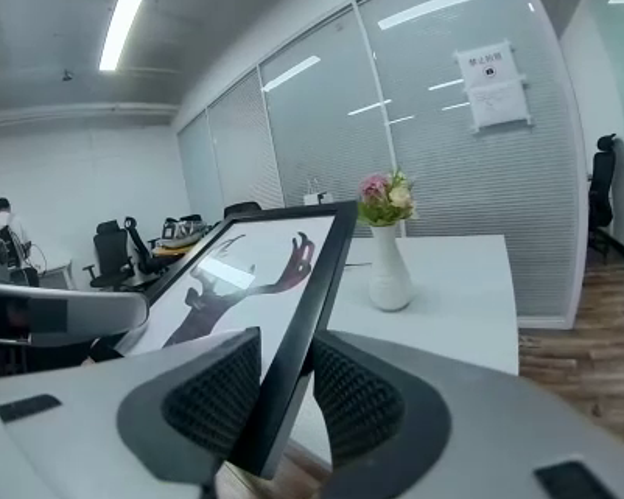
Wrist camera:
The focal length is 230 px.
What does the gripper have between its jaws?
A black-framed picture
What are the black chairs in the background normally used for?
Sitting on, usually at a desk
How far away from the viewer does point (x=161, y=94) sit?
2.91 m
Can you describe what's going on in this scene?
A gripper with dark textured pads is holding a tilted, black-framed picture of an antlered deer near a white table. A white vase with pink and pale yellow flowers stands on the table. Behind it is an office-like room with glass partitions, black chairs and bright ceiling lights.
